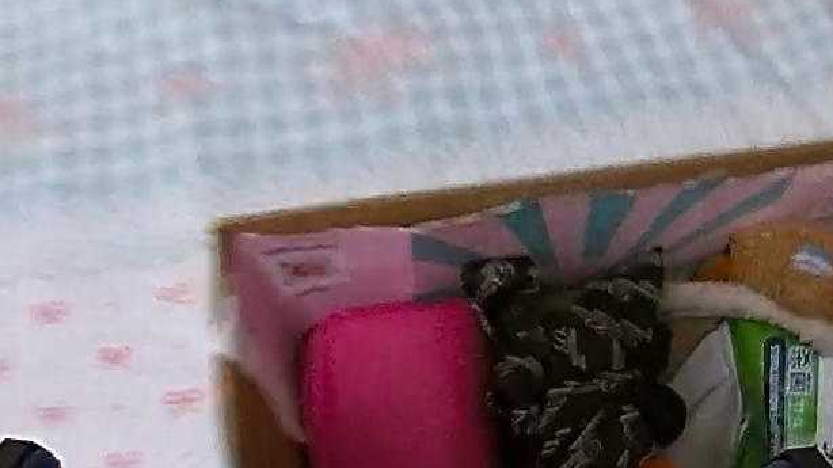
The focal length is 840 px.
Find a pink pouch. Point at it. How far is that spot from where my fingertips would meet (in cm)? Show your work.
Where the fingertips would meet: at (413, 450), depth ≈ 13.1 cm
Pink pouch: at (400, 432), depth ≈ 28.4 cm
Ahead = object depth - fingertip depth = 28.4 - 13.1 = 15.3 cm
Right of the fingertips ≈ -0.5 cm
Down from the fingertips ≈ 3.4 cm
Total distance = sqrt(ahead^2 + right^2 + down^2) = sqrt(15.3^2 + (-0.5)^2 + 3.4^2) = 15.7 cm
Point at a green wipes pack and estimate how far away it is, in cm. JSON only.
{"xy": [787, 404], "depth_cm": 29.5}
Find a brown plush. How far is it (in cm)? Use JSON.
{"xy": [807, 269], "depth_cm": 30.1}
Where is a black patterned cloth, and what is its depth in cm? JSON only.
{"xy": [584, 384], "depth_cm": 28.1}
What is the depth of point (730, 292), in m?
0.305
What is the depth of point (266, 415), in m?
0.267
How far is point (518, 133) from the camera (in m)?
0.390
